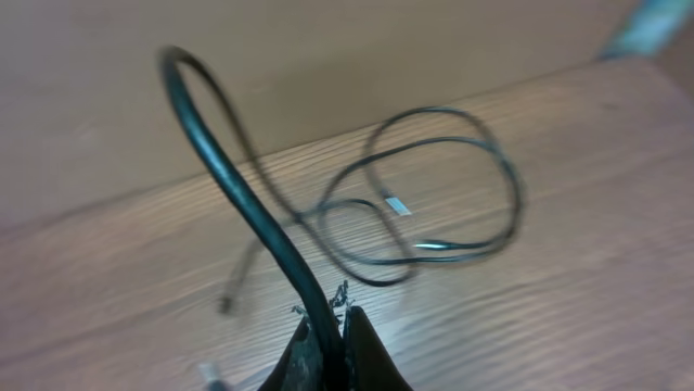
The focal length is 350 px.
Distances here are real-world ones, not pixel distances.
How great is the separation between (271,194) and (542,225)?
1.059 ft

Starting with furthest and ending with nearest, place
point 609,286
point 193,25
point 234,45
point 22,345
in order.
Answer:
point 22,345 → point 609,286 → point 234,45 → point 193,25

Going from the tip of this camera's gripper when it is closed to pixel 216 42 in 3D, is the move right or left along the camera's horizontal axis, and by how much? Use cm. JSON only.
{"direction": "left", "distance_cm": 11.6}

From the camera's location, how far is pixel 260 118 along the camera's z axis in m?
0.42

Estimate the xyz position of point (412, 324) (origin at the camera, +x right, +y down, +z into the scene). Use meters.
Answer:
(0.071, 0.134, 0.360)

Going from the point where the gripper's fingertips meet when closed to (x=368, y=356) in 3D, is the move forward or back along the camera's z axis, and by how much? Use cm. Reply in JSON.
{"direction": "back", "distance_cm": 3.1}

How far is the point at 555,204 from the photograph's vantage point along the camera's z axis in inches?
15.98

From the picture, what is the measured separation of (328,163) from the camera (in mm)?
462

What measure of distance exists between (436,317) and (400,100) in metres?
0.27

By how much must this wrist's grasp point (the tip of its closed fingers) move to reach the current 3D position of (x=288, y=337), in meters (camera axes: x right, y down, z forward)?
(-0.057, 0.114, 0.270)

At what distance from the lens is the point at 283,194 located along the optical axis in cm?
44.6

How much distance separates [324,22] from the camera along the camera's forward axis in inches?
13.17

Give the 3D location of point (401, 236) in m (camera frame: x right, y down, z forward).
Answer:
(0.067, 0.049, 0.405)

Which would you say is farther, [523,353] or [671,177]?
[671,177]

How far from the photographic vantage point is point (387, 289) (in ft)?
1.24

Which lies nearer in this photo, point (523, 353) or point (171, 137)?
point (523, 353)

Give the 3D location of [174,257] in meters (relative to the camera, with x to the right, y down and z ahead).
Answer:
(-0.203, 0.077, 0.419)

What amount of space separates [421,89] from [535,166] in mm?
171

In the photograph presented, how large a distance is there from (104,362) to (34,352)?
3.39 inches

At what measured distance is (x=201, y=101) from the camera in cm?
37.1

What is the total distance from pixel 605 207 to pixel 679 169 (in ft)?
0.35

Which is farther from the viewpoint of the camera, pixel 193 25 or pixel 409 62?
pixel 409 62

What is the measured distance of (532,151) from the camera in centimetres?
44.1

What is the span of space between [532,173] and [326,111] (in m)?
0.26

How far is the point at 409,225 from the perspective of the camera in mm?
410

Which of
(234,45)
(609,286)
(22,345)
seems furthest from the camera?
(22,345)

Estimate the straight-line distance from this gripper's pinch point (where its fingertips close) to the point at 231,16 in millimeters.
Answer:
297
